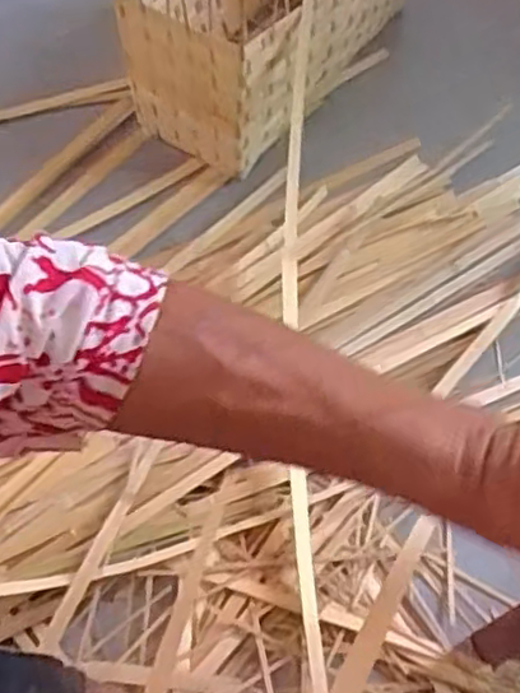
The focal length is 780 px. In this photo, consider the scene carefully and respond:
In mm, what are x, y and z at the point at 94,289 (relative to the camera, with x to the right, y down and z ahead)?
(-63, -22, 305)

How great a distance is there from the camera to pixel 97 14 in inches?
46.49

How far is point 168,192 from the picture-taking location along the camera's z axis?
1.09 metres

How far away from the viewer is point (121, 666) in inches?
29.22

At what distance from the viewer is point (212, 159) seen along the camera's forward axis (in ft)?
3.43

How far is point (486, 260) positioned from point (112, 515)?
1.783 ft

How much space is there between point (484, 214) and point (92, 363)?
797 mm

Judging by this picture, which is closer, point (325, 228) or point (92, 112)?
point (325, 228)

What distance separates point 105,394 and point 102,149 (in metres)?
0.89

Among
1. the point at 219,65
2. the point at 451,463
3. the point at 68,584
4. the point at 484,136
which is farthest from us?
the point at 484,136

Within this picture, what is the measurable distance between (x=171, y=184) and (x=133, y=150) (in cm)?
7.9

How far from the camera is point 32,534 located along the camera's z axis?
78.9 centimetres

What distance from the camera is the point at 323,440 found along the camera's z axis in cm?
31.1

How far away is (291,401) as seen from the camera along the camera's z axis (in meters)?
0.30

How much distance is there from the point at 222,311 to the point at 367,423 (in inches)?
2.90

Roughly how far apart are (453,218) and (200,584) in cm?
54.6

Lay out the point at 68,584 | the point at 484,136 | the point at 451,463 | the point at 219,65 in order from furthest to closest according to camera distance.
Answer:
the point at 484,136 > the point at 219,65 > the point at 68,584 > the point at 451,463

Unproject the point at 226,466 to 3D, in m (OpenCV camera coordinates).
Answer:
(-0.034, 0.127, 0.819)

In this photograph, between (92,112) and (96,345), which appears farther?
(92,112)

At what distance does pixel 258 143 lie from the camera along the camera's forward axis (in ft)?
3.41

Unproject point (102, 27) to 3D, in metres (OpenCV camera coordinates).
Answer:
(-0.229, -0.469, 1.177)

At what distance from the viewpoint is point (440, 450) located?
293mm

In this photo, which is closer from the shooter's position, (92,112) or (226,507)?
(226,507)
